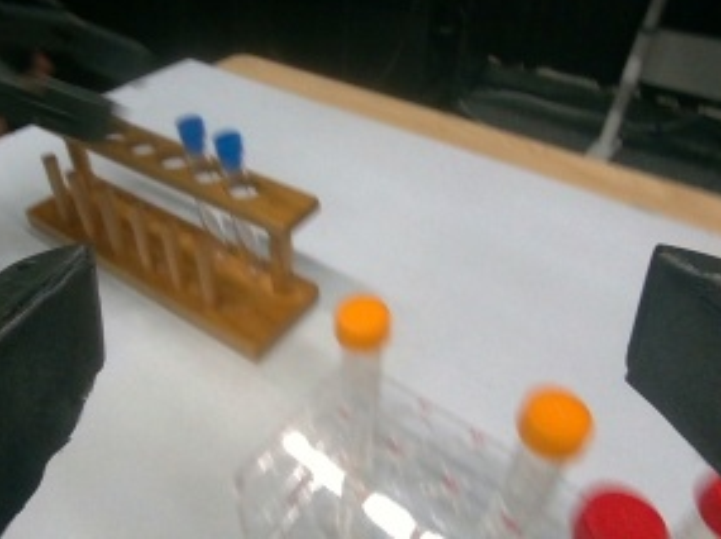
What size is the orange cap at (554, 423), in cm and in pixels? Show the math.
True span ~ 2.2 cm
Opposite edges: (535, 452), (573, 395)
Apparent span = sqrt((573 - 535)**2 + (452 - 395)**2) = 69 px
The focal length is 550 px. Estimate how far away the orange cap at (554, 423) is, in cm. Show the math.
Distance = focal length * true span / apparent span = 550 * 2.2 / 69 = 17.5 cm
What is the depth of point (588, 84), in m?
2.140
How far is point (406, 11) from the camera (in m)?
1.608
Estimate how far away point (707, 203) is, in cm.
50.0
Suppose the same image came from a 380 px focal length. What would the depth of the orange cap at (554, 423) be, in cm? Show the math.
Distance = focal length * true span / apparent span = 380 * 2.2 / 69 = 12.1 cm
